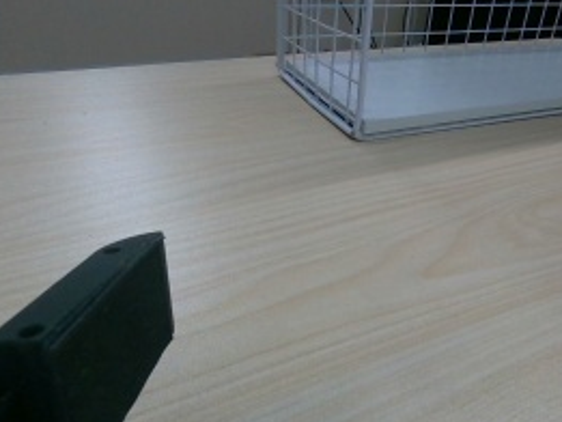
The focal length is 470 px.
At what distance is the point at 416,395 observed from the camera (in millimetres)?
149

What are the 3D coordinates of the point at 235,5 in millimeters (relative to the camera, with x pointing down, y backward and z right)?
(-680, -1579, -145)

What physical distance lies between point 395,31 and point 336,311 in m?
1.768

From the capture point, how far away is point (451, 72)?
441 mm

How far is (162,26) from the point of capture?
1.546m

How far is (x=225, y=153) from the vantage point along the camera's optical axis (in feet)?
0.978

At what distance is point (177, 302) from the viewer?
18.8cm

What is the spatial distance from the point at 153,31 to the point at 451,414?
160.7 cm

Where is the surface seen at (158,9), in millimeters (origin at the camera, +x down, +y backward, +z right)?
(-630, -1518, -378)

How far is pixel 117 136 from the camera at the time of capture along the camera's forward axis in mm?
317

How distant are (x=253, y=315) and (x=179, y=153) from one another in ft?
0.484

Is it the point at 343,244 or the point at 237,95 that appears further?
the point at 237,95

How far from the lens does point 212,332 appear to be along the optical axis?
175 mm

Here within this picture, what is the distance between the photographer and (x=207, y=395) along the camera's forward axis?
15.3cm

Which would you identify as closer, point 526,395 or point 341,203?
point 526,395

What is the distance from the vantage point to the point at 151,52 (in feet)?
5.184

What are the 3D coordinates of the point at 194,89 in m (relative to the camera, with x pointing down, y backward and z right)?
(-0.100, -0.397, -0.070)

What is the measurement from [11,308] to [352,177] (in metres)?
0.176

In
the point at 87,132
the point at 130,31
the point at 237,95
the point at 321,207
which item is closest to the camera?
the point at 321,207

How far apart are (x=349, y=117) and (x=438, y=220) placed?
0.115 m

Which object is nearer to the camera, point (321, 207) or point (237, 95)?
point (321, 207)

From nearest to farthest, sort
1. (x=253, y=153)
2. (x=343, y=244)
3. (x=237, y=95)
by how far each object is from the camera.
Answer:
(x=343, y=244) → (x=253, y=153) → (x=237, y=95)

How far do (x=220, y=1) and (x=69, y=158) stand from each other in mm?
1426
